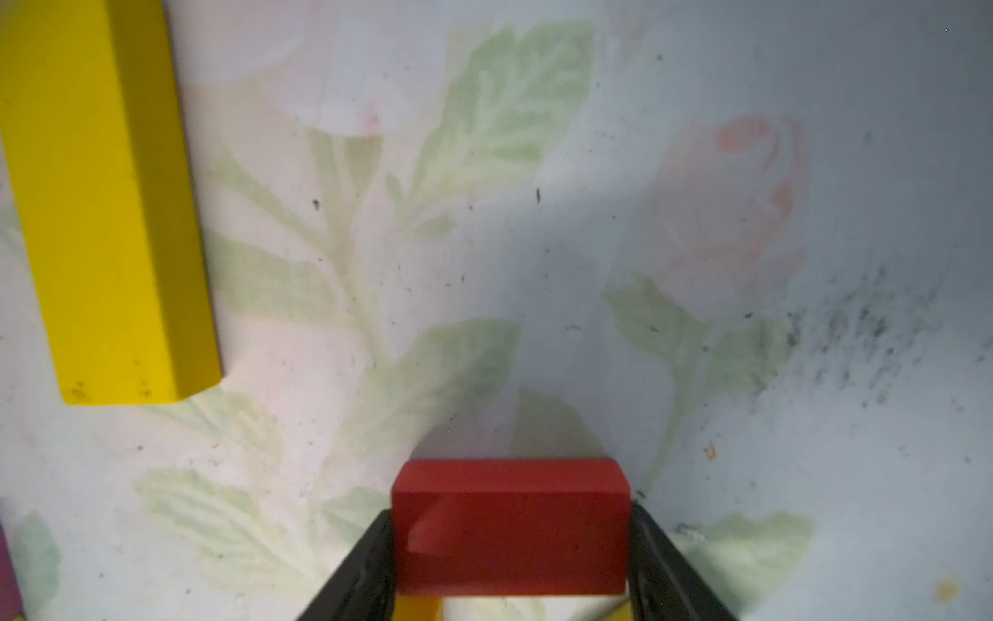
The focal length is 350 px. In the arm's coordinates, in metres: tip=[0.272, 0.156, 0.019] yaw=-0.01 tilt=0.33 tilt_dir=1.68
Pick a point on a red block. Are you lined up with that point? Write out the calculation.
Red block: pixel (510, 543)
Spot straight below the gripper: (500, 517)
Error right in the image: about 0.003 m
Error up in the image: about 0.002 m
Image right, in the arm's axes = (cos(yaw), sin(yaw)) = (cos(-0.01), sin(-0.01)) = (1.000, -0.010)
Image up, in the arm's axes = (-sin(yaw), cos(yaw)) = (0.010, 1.000)
Move = error right * image right + error up * image up = 0.003 * (1.000, -0.010) + 0.002 * (0.010, 1.000) = (0.003, 0.002) m
New position = tip + move = (0.272, 0.156) + (0.003, 0.002) = (0.275, 0.158) m
Distance to move = sqrt(0.003^2 + 0.002^2) = 0.004 m
Lined up (within 0.02 m)? 0.004 < 0.02, so yes
